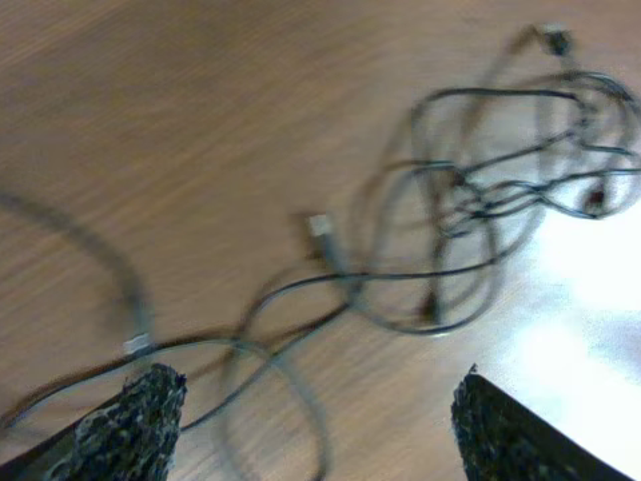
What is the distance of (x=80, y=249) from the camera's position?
0.25 metres

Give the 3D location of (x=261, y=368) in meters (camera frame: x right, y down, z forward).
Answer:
(-0.038, 0.082, 0.279)

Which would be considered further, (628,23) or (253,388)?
(628,23)

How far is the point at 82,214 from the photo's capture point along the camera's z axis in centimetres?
24.7

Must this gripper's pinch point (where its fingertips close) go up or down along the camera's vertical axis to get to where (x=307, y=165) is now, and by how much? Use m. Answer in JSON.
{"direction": "up", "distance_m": 0.081}

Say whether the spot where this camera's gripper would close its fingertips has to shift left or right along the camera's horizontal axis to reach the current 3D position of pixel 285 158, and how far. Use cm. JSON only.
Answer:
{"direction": "left", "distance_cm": 2.2}

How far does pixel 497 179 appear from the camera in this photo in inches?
11.95

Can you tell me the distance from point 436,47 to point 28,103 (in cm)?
24.5

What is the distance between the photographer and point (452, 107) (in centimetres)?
29.0

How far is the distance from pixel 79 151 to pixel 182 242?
0.246 ft

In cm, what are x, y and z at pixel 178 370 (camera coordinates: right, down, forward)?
(-8.8, 8.0, 26.8)

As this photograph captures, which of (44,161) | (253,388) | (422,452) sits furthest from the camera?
(422,452)

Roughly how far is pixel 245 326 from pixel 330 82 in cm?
16.2

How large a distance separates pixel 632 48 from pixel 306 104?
25.4 centimetres

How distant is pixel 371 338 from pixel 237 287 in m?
0.10

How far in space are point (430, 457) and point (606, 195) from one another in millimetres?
238

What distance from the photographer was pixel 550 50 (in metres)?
0.30

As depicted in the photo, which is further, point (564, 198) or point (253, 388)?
point (564, 198)

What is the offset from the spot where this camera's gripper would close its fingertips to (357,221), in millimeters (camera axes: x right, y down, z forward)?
(23, -46, 188)

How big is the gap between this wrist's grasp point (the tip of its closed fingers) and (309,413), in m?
0.21

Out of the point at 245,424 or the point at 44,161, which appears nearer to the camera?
the point at 44,161

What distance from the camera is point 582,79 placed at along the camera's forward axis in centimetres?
31.0

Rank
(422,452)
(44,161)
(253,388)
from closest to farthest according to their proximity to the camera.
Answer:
(44,161), (253,388), (422,452)

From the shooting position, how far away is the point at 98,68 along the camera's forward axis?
241 mm

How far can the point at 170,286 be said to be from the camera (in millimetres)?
262

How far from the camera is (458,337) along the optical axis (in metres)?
0.31

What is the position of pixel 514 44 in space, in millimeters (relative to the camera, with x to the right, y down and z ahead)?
(134, -135, 296)
